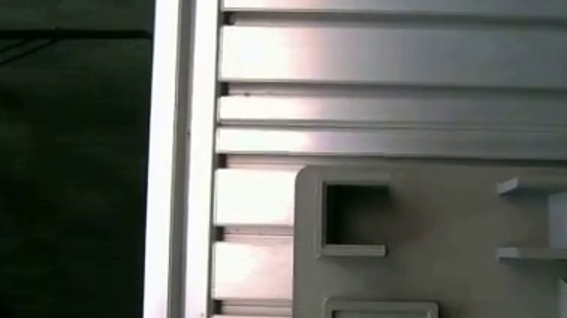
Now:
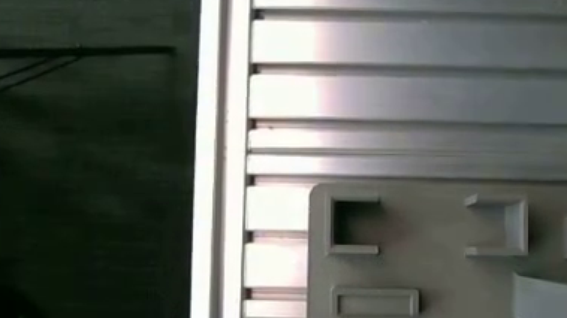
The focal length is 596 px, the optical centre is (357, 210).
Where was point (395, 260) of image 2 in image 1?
[407, 264]
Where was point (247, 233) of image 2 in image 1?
[216, 229]
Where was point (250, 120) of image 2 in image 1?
[220, 84]
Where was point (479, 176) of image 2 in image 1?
[514, 156]
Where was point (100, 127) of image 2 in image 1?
[81, 118]
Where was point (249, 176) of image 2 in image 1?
[218, 156]
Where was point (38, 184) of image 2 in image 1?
[13, 179]
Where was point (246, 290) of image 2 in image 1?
[214, 302]
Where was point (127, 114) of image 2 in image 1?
[110, 103]
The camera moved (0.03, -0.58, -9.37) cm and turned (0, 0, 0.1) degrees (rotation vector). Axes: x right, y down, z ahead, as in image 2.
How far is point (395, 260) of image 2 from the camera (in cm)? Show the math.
Match in image 1: (407, 264)
Lens distortion: small
Corrected for the turn = (407, 264) rotated by (0, 0, -0.1) degrees = (407, 264)
Shift in x = 407 − 395 = 12 px
Pixels from centre = 407 − 357 = 50 px
Depth = (focal length × move right − pixels from centre × move ahead) / shift = (596 × 0.03 − 50 × (-9.37)) / 12 = (17.88 − (-468.5)) / 12 = 486.38 / 12 = 40.5 cm
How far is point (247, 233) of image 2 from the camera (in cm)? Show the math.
Match in image 1: (216, 229)
Lens distortion: small
Corrected for the turn = (216, 229) rotated by (0, 0, -0.1) degrees = (216, 229)
Shift in x = 216 − 247 = -31 px
Pixels from centre = 216 − 357 = -141 px
Depth = (focal length × move right − pixels from centre × move ahead) / shift = (596 × 0.03 − (-141) × (-9.37)) / (-31) = (17.88 − 1321.17) / (-31) = -1303.29 / (-31) = 42.0 cm
